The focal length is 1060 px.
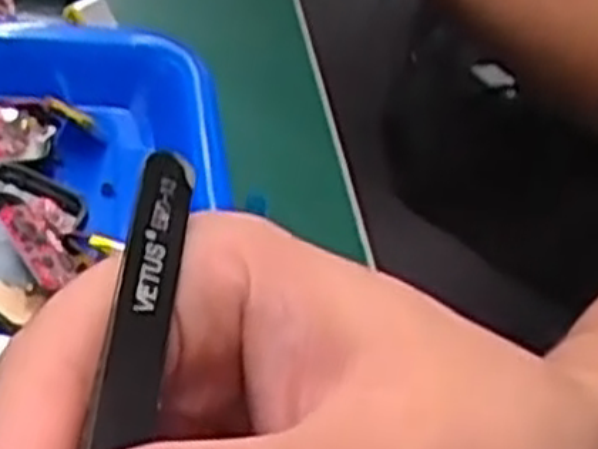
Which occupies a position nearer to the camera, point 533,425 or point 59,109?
point 533,425

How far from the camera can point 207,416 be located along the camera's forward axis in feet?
0.606

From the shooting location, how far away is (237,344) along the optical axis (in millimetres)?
179

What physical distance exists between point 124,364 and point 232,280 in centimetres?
2.3

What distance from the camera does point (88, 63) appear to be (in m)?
0.388

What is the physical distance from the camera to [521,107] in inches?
26.15

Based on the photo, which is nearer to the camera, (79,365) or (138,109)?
(79,365)

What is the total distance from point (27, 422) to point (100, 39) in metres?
0.254

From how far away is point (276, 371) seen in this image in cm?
17.7

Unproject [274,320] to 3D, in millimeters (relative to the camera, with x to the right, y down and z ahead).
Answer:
(-4, 16, 177)

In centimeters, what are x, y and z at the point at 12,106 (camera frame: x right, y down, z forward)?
(-10.1, -4.2, 36.6)

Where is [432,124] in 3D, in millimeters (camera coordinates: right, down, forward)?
(87, -66, 703)

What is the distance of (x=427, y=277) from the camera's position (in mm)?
685

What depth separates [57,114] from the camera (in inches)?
14.38

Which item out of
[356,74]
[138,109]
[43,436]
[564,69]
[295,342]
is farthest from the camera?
[356,74]

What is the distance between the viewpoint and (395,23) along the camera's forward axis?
77.0 centimetres

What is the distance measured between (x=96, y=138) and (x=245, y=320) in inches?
8.22

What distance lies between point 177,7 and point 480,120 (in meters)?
0.256

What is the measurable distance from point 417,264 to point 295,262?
0.497m

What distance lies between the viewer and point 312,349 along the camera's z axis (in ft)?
0.577

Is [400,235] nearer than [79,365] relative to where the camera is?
No

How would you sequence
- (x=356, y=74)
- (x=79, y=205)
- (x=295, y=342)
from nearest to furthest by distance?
(x=295, y=342) → (x=79, y=205) → (x=356, y=74)
